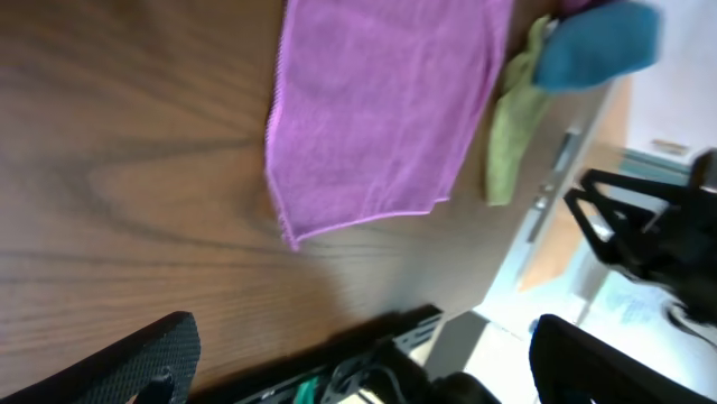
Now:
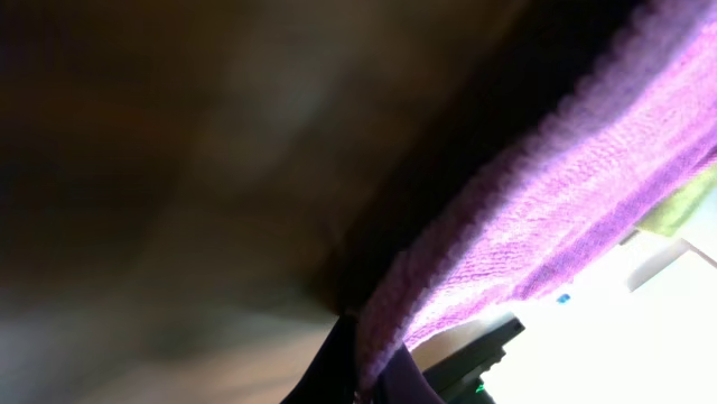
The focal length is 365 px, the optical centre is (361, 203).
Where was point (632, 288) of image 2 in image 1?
[590, 297]
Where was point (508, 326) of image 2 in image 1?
[421, 307]
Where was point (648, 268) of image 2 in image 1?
[596, 274]
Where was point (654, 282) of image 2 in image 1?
[606, 285]
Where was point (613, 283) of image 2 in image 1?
[573, 297]
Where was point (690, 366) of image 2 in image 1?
[664, 356]
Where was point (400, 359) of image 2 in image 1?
on the gripper
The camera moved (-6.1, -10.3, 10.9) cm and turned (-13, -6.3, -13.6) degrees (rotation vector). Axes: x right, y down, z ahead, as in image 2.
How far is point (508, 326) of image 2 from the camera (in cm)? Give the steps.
Same point in image 1: (421, 307)
Lens distortion: small
Corrected for the turn = (421, 307) rotated by (13, 6.3, 13.6) degrees = (443, 239)
Disparity in y = 239 − 326 = -87 px
Pixels from centre = 239 − 203 = 36 px
Depth = (focal length × move down − pixels from centre × move ahead) / disparity = (365 × (-10.3) − 36 × 10.9) / (-87) = (-3759.5 − 392.4) / (-87) = -4151.9 / (-87) = 47.7 cm
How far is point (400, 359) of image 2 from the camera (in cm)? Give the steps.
Same point in image 1: it moves with the camera, so can't triangulate
Depth by eye ≈ 6.8 cm
